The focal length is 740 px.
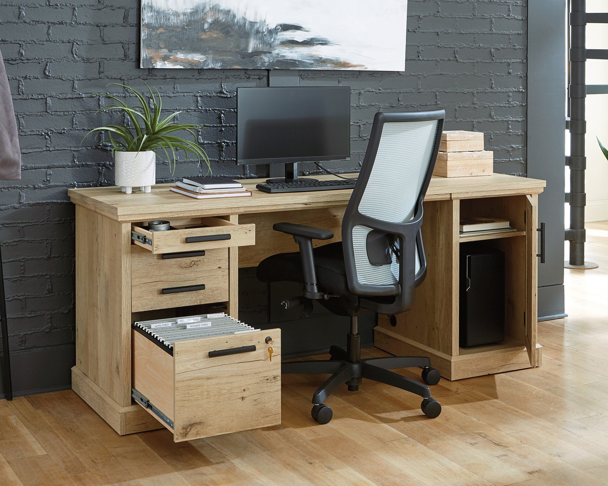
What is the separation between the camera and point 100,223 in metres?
2.64

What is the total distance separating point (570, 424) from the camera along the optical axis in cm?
260

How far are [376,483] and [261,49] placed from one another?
1.85 metres

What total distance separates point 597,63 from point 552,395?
14.5ft

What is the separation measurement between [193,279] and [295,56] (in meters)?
1.18

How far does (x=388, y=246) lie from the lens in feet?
8.60

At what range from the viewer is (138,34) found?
9.61 feet

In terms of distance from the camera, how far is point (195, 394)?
7.30ft

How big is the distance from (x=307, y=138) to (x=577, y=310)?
1973mm

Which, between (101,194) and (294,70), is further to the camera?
(294,70)

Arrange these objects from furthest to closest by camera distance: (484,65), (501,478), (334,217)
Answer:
(484,65) → (334,217) → (501,478)

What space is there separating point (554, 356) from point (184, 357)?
1897 millimetres

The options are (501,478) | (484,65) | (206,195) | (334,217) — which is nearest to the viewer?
(501,478)

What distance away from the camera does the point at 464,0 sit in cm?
363

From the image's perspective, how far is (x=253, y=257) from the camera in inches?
121

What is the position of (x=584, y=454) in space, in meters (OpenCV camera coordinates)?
(0.89, 0.68, 2.37)

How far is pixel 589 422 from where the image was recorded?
2623mm

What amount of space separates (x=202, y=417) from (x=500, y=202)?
1.75 meters

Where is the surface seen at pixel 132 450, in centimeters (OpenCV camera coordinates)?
(-56, 68, 242)

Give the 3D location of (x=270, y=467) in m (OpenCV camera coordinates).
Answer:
(-0.10, 0.69, 2.29)

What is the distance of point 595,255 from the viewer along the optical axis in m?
5.41

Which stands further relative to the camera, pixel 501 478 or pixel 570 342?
pixel 570 342
